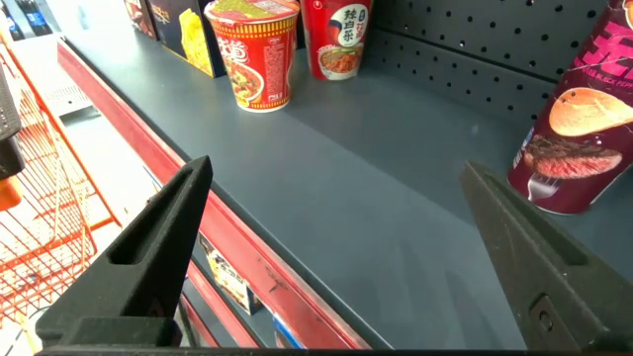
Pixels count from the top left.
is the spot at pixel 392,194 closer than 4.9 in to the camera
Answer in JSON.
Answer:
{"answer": false}
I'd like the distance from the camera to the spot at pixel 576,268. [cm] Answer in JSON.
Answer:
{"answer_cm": 8}
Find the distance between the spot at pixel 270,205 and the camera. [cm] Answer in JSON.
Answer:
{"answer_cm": 30}
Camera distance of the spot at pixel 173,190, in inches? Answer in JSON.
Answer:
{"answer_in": 4}
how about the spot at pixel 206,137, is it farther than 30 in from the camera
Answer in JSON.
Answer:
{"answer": false}
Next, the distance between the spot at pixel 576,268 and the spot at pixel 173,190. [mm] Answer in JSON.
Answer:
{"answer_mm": 110}
